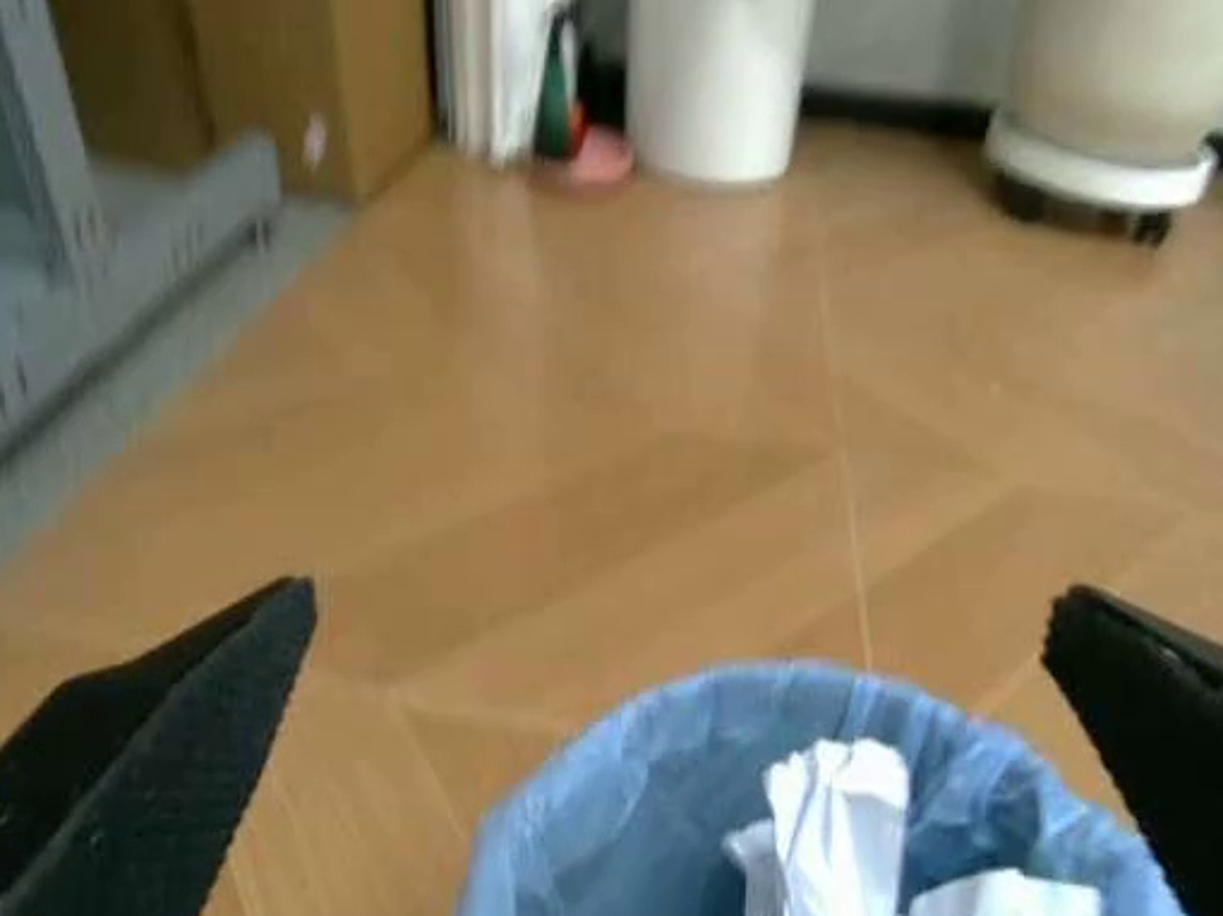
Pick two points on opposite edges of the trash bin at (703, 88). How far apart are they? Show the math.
True size ≈ 33.0 cm
Edges: (629, 88), (799, 88)
Size in the image = 799 - 629 = 170 px
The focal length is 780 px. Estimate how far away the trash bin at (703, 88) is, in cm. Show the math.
Depth = focal length × true size / size in the image = 780 × 33.0 / 170 = 151.4 cm
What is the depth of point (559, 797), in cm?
27.4
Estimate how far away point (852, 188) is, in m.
1.577
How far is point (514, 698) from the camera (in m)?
0.652
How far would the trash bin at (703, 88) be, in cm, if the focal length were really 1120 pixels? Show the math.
Depth = focal length × true size / size in the image = 1120 × 33.0 / 170 = 217.4 cm
